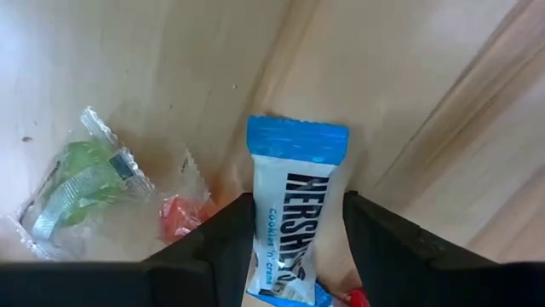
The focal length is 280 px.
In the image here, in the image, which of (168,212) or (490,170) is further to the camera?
(168,212)

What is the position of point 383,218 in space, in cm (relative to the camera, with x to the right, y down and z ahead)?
(3.2, 1.8, 8.1)

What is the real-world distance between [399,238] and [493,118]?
0.184 feet

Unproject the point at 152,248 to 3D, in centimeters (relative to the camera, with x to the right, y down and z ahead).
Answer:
(-6.2, 4.6, 13.7)

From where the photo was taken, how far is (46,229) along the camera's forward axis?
0.435 feet

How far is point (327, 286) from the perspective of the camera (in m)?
0.139

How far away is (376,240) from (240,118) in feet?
0.193

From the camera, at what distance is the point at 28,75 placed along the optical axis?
0.097 meters

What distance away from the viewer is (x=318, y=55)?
0.278 ft

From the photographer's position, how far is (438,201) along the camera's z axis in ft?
0.353

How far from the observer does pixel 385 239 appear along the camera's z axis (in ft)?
0.241

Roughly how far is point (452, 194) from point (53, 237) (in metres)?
0.182

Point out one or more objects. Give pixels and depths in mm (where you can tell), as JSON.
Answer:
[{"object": "blue-and-white wrapped candy", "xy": [297, 205], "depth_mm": 102}, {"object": "clear green-filled wrapper", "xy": [81, 192]}]

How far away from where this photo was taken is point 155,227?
0.129 meters

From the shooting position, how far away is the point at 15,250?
149 mm

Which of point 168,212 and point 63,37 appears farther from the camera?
point 168,212

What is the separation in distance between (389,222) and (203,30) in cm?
7.9

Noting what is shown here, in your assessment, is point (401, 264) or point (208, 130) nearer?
point (401, 264)
